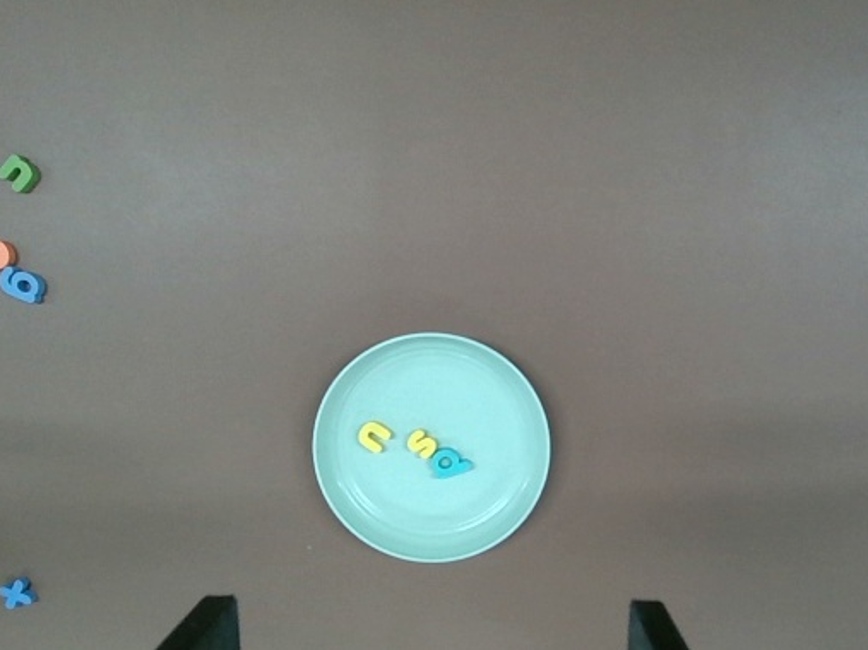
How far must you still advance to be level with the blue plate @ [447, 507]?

Roughly 0.410 m.

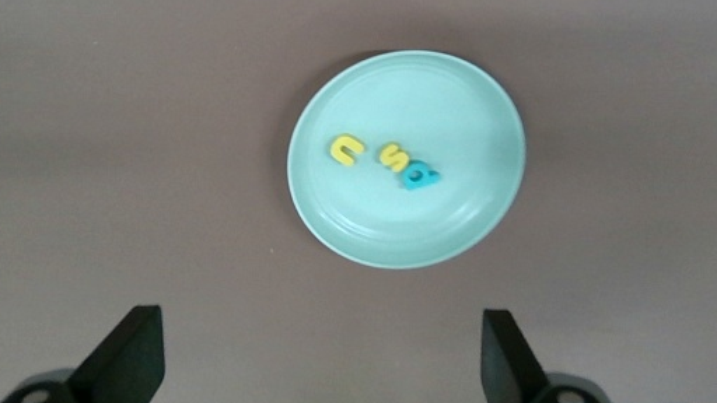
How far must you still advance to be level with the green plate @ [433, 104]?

Roughly 0.296 m.

